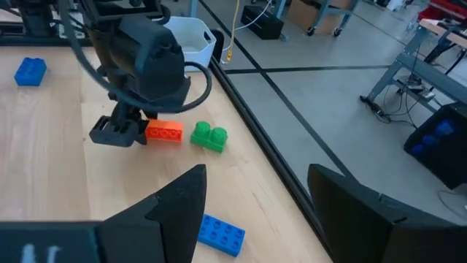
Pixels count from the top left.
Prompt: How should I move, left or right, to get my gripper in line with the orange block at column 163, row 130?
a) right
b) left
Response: b

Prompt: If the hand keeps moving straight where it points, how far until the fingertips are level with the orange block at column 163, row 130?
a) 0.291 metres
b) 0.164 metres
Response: a

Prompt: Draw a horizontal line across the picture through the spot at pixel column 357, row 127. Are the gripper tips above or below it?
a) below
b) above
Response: a

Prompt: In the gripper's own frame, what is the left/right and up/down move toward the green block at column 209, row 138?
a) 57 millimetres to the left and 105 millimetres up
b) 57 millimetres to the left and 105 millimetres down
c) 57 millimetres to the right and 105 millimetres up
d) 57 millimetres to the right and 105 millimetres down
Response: b

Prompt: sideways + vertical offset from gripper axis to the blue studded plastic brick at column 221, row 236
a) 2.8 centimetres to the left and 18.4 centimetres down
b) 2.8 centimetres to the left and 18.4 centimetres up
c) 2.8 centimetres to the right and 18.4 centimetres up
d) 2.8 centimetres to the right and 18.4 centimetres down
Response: a

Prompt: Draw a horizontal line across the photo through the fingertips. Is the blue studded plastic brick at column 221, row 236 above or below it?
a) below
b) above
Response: a

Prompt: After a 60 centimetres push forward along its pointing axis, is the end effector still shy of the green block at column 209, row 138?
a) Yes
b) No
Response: b

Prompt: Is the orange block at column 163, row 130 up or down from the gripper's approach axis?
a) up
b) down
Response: b

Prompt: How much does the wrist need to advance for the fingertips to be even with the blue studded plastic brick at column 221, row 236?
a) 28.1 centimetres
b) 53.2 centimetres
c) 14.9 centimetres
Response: c

